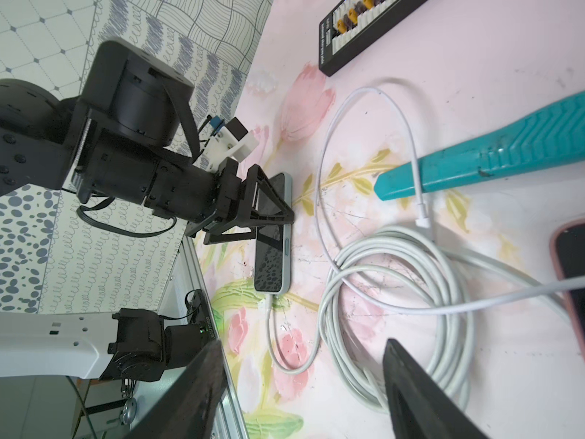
what depth is the phone at (272, 262) at
Report lengths in cm. Leave out the unit. Answer: 31.9
Tell me: the surface at (280, 308) or the surface at (411, 224), which is nearer the camera? Answer: surface at (411, 224)
Depth ordering question: the surface at (338, 21) in front of the surface at (406, 27) relative to the camera? (yes/no) Answer: No.
Please determine how far apart the phone at (272, 262) and the surface at (406, 27) are. Report lengths in cm. Leave out the unit. Answer: 27.5
